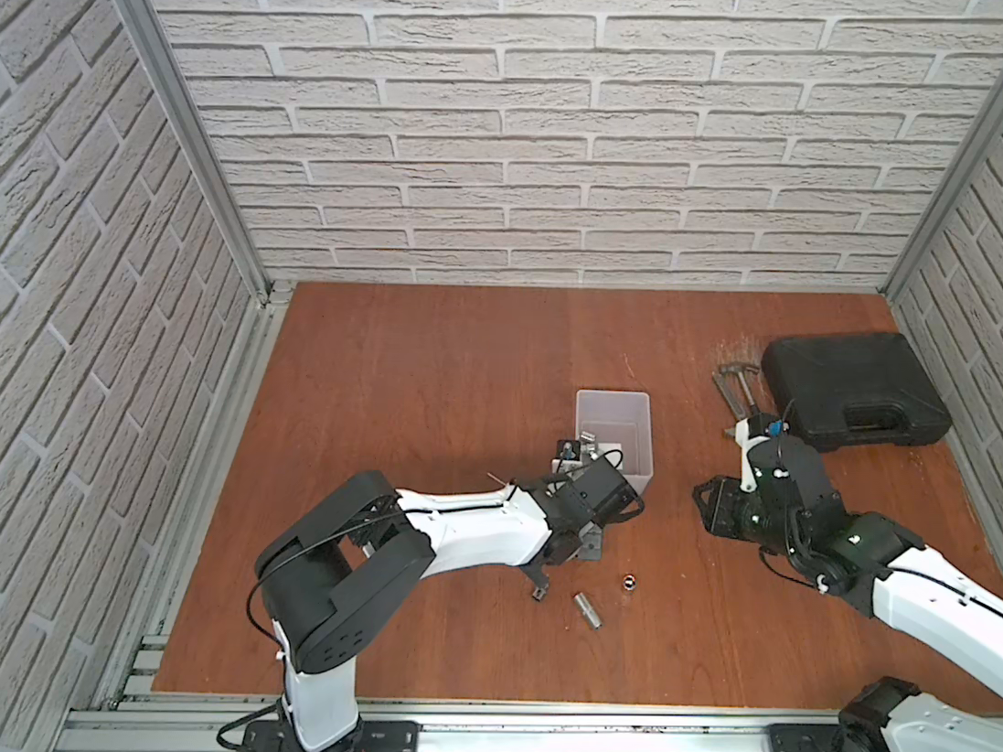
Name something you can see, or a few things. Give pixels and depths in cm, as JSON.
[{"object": "long silver socket", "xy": [583, 605], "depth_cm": 86.0}, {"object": "black plastic tool case", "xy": [826, 391], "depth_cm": 101.4}]
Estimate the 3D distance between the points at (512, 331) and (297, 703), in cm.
70.5
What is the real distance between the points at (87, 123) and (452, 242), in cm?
55.8
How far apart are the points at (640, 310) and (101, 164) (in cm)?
83.6
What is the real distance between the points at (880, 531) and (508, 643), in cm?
47.2
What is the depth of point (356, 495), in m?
0.51
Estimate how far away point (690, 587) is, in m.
0.89
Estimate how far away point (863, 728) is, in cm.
66.4
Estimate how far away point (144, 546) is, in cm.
92.6
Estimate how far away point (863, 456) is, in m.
1.02
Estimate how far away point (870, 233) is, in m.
1.17
